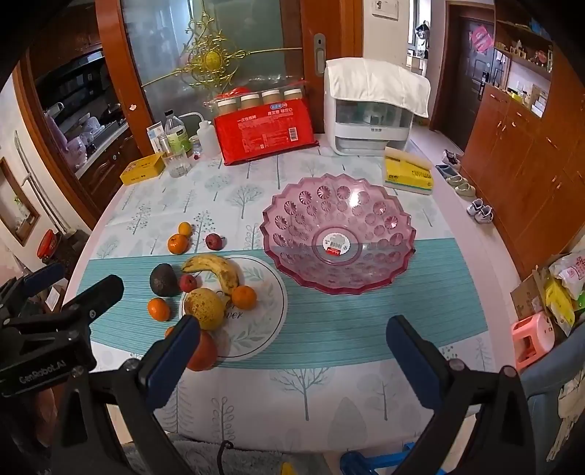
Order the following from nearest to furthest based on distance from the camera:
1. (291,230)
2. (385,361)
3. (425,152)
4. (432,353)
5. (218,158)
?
(432,353) < (385,361) < (291,230) < (218,158) < (425,152)

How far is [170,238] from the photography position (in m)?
0.43

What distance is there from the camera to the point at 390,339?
0.11 meters

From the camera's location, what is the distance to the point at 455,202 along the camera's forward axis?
49.5 cm

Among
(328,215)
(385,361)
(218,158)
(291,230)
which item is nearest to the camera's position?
(385,361)

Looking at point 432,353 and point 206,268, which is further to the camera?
point 206,268

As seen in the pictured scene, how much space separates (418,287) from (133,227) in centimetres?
71.8

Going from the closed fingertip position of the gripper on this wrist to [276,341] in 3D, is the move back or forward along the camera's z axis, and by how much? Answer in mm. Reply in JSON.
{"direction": "forward", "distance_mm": 207}

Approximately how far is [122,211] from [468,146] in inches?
103.99

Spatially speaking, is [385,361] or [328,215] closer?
[385,361]

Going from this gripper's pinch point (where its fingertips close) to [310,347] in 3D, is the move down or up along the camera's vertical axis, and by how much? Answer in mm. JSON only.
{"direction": "down", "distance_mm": 114}

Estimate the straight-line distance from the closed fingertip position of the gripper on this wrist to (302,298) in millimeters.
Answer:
253

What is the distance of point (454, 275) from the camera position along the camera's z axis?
374 mm

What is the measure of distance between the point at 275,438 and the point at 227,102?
77.1 cm

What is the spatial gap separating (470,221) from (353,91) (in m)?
0.45

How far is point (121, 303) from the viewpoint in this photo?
38.0cm

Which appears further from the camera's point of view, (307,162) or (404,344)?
(307,162)

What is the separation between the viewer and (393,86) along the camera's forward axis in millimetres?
418

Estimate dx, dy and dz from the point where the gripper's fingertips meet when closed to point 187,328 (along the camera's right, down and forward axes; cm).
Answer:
(-5.4, 0.2, -3.1)

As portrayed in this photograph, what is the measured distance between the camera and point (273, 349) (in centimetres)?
32.8

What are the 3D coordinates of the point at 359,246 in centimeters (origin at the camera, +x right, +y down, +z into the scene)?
(13.1, -0.9, 42.9)

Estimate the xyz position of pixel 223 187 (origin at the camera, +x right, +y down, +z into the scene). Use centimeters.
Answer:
(-18.9, -17.4, 57.1)

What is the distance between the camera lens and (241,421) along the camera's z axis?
26.0 centimetres

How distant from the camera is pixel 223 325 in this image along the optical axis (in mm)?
355

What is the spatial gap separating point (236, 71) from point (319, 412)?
0.92 metres

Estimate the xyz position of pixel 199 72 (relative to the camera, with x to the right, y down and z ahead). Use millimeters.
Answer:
(-323, -612, 531)

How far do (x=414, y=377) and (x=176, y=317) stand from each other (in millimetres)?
401
